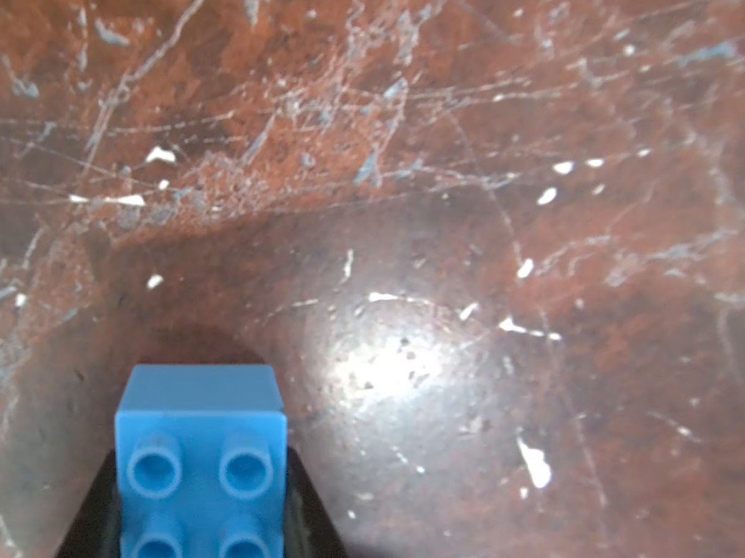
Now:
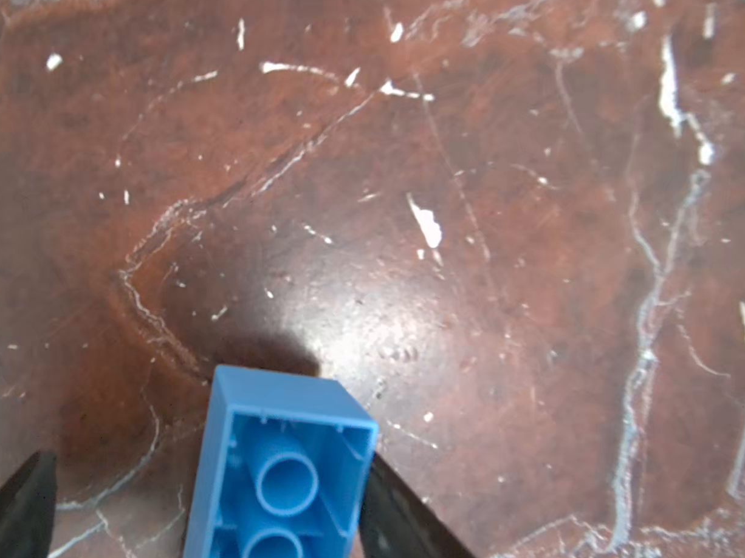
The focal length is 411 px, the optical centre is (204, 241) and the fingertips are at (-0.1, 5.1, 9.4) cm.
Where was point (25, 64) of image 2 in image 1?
[127, 282]
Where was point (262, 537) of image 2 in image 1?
out of view
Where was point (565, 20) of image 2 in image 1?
[739, 262]
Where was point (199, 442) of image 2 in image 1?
out of view
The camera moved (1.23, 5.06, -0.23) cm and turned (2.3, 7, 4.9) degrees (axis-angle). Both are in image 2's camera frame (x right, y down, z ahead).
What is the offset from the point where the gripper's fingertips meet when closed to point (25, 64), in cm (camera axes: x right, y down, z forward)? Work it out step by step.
Match in image 1: (127, 282)
Lens distortion: small
Without the rotation = (127, 282) rotated by (-2.3, -7, -4.9) degrees = (78, 309)
Shift in y = 309 − 64 = 245 px
Pixels from centre = 309 − 241 = 68 px
Depth = (focal length × move down − pixels from centre × move ahead) / shift = (411 × 5.06 − 68 × (-0.23)) / 245 = (2079.66 − (-15.64)) / 245 = 2095.3 / 245 = 8.6 cm
Right of the camera ≈ -3.7 cm
Down from the camera ≈ -3.5 cm
From the fingertips = (right, down, depth) − fingertips = (-3.7, -3.5, 8.6) − (-0.1, 5.1, 9.4) = (-3.6, -8.6, -0.8) cm
Is that point where the fingertips would close? no
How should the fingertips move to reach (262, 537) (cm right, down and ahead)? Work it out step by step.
Match in image 1: out of view, so can't triangulate
Estimated depth ≈ 8.7 cm
Right of the camera ≈ 1.2 cm
Down from the camera ≈ 5.8 cm
From the fingertips = (right, down, depth) − fingertips = (1.2, 5.8, 8.7) − (-0.1, 5.1, 9.4) = (1.3, 0.7, -0.7) cm
Is that point where the fingertips would close? yes
